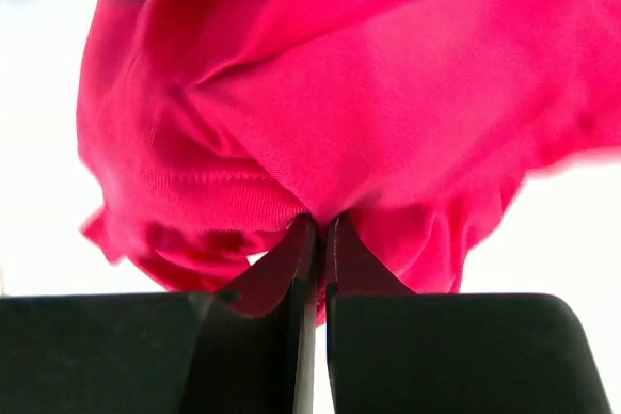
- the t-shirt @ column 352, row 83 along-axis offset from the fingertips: 3.0 cm
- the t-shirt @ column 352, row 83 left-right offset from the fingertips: right by 0.8 cm
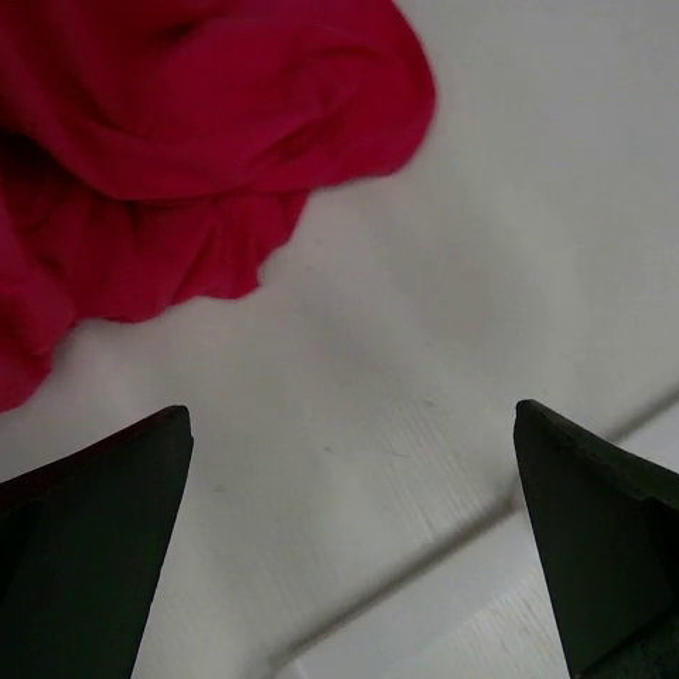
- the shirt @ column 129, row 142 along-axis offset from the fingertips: 15.6 cm
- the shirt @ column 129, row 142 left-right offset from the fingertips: left by 10.7 cm
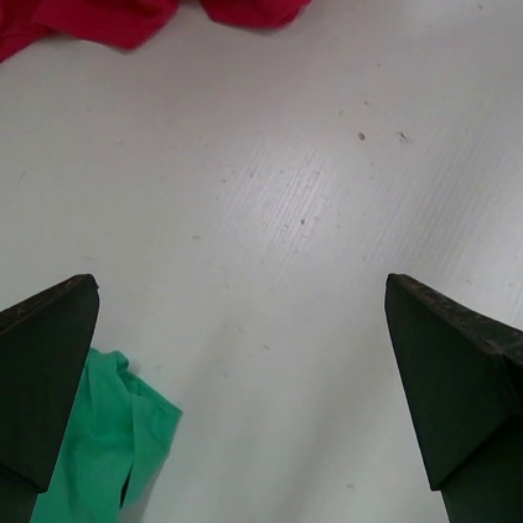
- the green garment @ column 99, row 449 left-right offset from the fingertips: left by 8.6 cm
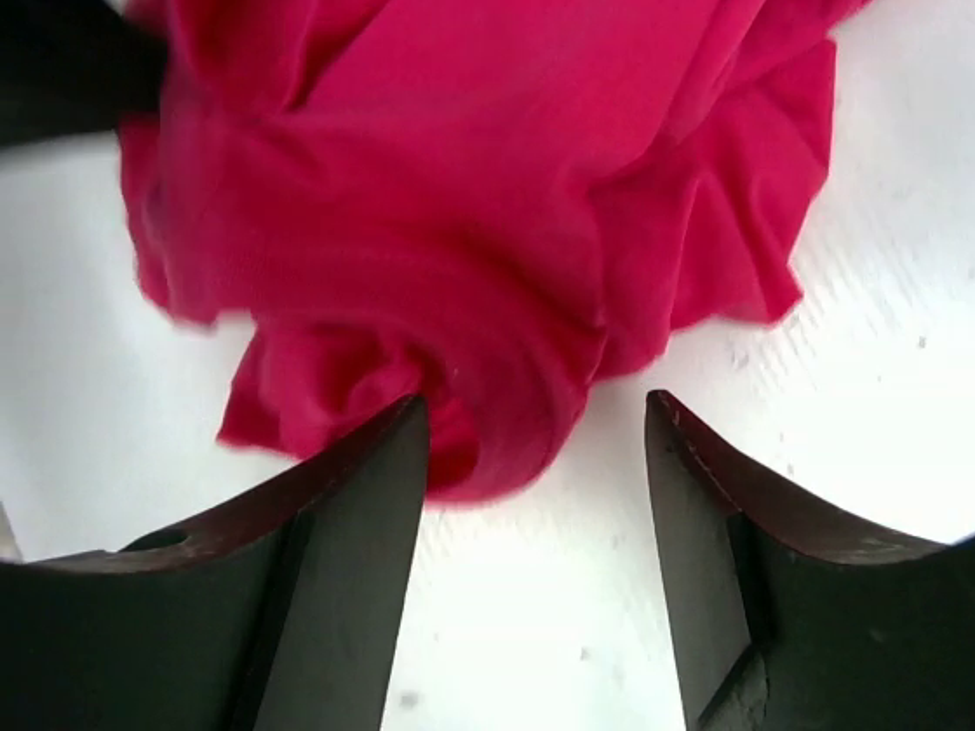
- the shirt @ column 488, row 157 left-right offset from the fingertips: left by 1.2 cm
